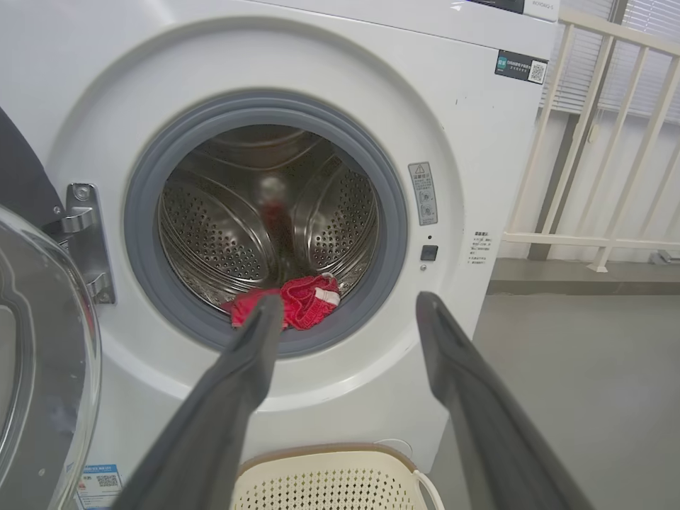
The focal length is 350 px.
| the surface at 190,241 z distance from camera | 785 mm |
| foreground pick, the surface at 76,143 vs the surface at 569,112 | the surface at 76,143 |
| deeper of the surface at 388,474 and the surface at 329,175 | the surface at 329,175 |
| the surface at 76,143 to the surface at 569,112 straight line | 1736 mm |
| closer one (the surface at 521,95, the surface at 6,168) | the surface at 6,168 |
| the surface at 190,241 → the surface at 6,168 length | 523 mm |
